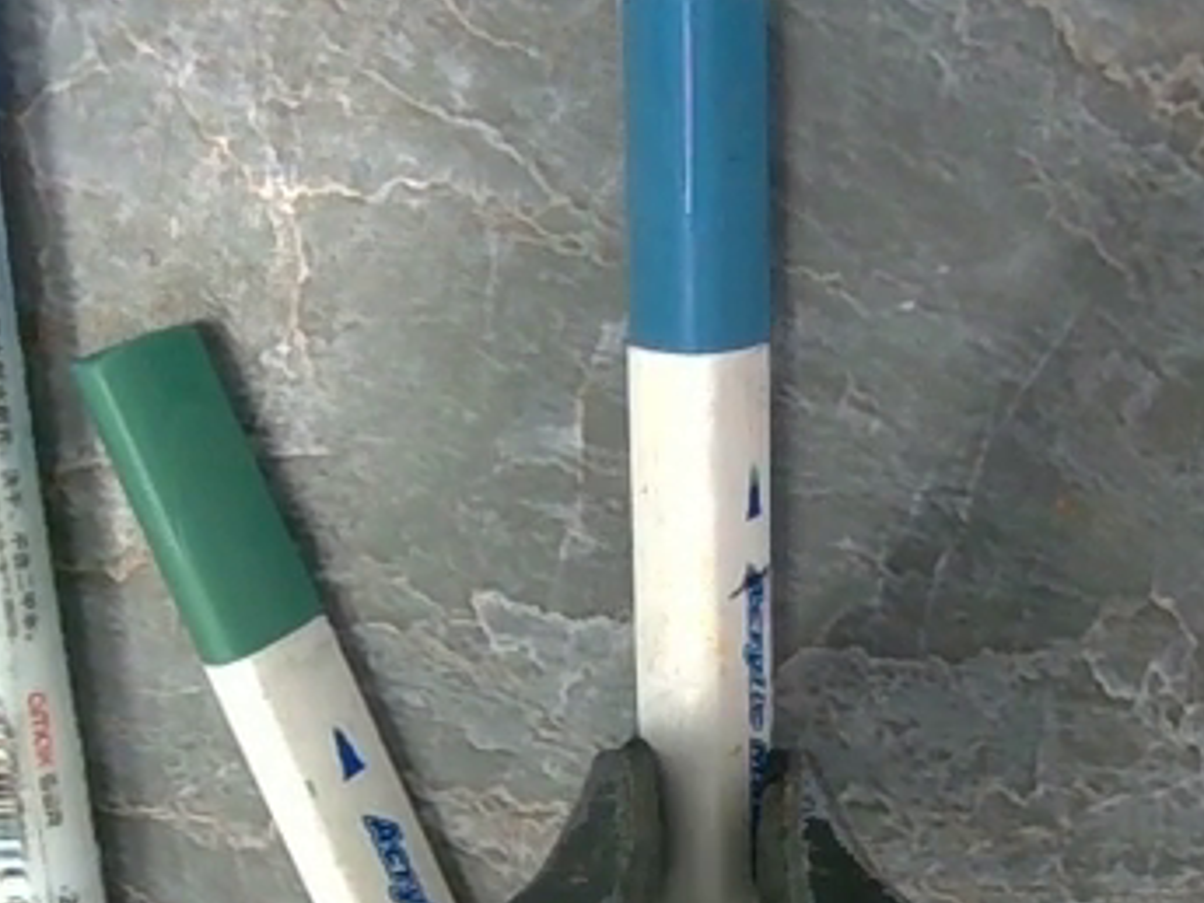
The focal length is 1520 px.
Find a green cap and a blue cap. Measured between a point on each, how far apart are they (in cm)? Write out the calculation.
Green cap: at (169, 428), depth ~ 13.8 cm
Blue cap: at (694, 26), depth ~ 12.2 cm
Gap across the image ~ 5.7 cm
Depth gap = 13.8 - 12.2 = 1.6 cm
Distance = sqrt(gap across the image**2 + depth gap**2) = sqrt(5.7**2 + 1.6**2) = 5.9 cm
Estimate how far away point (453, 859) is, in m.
0.16
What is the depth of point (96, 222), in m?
0.14
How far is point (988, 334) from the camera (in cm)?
13.9
